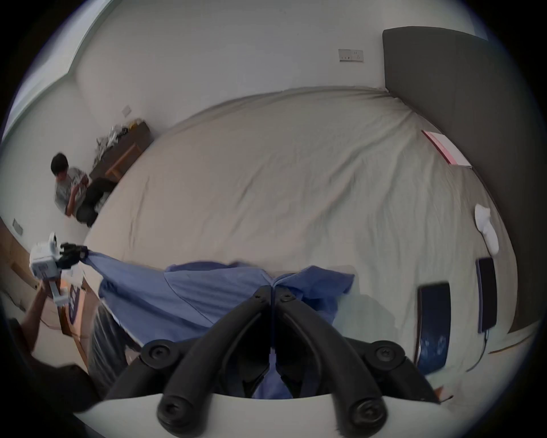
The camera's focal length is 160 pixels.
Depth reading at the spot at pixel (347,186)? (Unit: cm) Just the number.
32.3
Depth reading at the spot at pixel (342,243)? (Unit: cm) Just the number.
25.9
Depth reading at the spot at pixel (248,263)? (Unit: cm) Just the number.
27.9
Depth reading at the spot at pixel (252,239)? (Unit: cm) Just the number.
30.5
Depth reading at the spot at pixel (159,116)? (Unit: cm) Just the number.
114.9
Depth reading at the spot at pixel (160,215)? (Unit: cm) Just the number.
42.5
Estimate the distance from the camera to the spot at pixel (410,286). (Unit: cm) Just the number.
18.7
